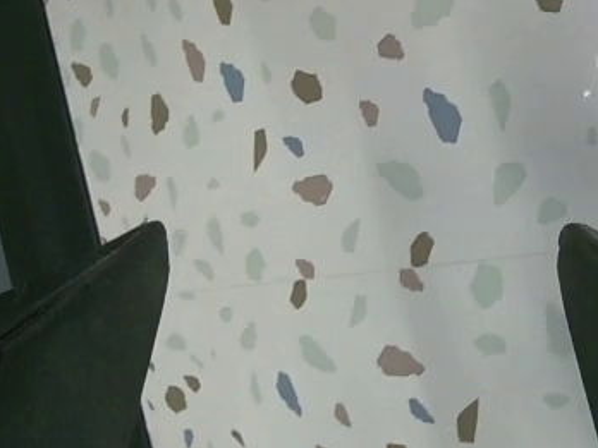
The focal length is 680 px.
Of the two, the point at column 490, row 321 and the point at column 215, row 304, the farther is the point at column 215, row 304.
Comparing how far the point at column 270, row 12 and the point at column 184, row 270 are from the camera, the nearer is the point at column 270, row 12.
Of the point at column 507, row 242 and the point at column 103, row 368, the one nearer the lens is the point at column 103, row 368.
The point at column 487, row 194 is at a depth of twenty-one centimetres.
Going straight from the point at column 507, row 242 to the point at column 490, row 321 covers three centimetres.
